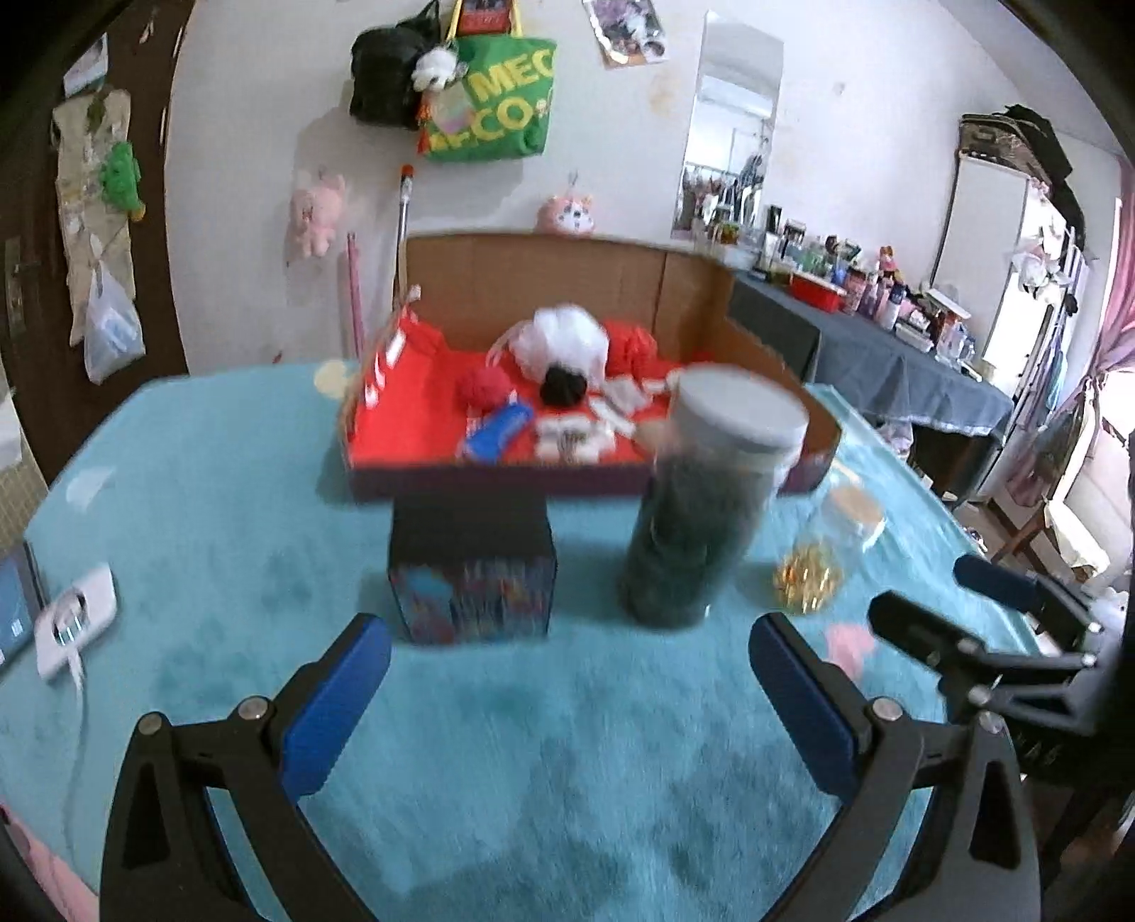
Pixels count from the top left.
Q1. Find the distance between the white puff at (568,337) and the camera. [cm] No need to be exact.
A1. Roughly 38 cm from the viewpoint.

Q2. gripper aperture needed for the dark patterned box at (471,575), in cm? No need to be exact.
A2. Best guess: 7 cm.

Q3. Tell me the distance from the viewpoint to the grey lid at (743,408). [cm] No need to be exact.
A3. Maybe 16 cm.

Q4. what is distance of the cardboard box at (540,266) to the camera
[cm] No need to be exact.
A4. 42 cm.

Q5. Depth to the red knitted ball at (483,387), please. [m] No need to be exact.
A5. 0.35 m.

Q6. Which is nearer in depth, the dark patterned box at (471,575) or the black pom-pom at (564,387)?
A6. The dark patterned box is closer.

